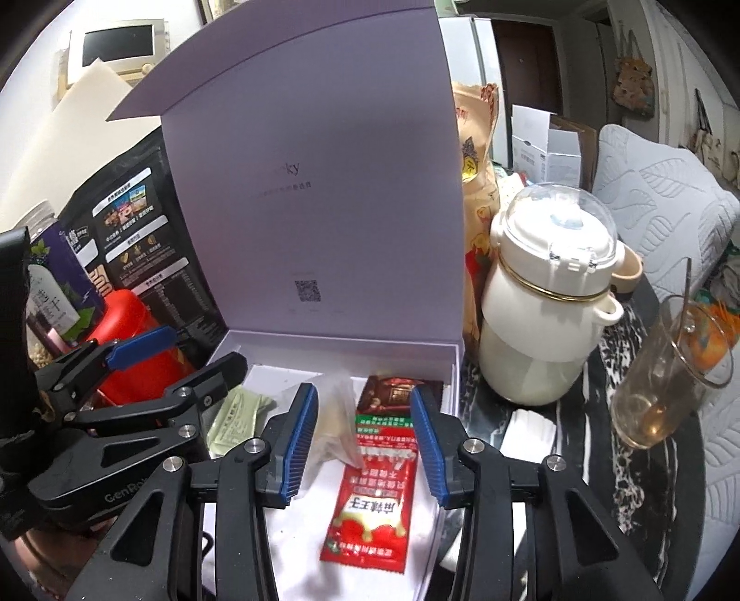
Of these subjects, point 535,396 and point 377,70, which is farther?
point 535,396

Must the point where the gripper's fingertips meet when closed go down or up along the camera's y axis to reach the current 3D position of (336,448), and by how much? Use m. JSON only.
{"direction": "down", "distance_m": 0.065}

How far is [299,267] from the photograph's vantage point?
0.20 meters

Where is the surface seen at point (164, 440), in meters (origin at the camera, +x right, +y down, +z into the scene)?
(-0.068, 0.043, 0.073)

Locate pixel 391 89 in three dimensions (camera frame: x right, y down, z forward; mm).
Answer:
(14, -116, 112)

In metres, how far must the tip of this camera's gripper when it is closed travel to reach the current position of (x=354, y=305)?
0.09

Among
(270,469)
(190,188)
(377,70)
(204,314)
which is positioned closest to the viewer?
(270,469)

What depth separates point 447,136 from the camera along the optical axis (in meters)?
0.12

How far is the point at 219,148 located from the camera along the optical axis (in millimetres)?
155

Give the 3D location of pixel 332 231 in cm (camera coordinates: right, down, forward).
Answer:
(-2.0, -5.3, 17.4)

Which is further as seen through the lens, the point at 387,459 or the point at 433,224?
the point at 387,459

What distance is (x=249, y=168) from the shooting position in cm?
16.0

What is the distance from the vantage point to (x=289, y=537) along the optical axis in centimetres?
16.1

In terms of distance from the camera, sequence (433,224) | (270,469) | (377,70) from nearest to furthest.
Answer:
(270,469) → (377,70) → (433,224)

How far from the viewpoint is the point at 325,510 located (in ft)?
0.57

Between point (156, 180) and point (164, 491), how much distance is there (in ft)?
0.86

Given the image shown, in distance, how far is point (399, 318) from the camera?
201mm

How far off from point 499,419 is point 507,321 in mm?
91

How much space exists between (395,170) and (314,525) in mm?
242

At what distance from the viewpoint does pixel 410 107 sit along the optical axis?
116 mm

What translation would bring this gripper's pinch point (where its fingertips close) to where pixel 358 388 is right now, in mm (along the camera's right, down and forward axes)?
(-6, 29, 120)

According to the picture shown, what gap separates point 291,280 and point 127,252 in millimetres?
183

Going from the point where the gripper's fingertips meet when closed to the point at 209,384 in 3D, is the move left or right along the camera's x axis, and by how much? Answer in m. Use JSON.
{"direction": "left", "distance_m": 0.072}

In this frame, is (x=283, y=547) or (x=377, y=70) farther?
(x=283, y=547)

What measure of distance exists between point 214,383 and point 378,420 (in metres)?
0.14

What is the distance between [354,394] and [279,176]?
0.607ft

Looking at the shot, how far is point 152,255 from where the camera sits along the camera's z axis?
21.7cm
